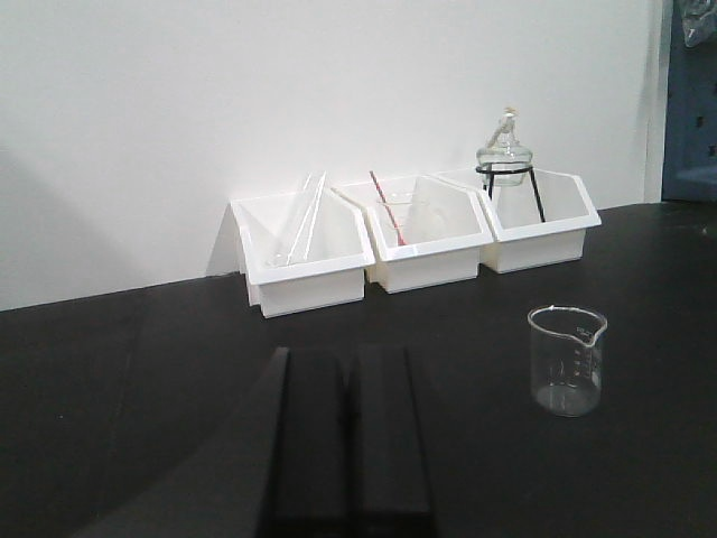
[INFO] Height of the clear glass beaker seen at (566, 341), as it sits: 69 mm
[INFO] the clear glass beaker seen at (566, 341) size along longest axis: 89 mm
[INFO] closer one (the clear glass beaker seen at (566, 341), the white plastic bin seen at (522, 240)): the clear glass beaker
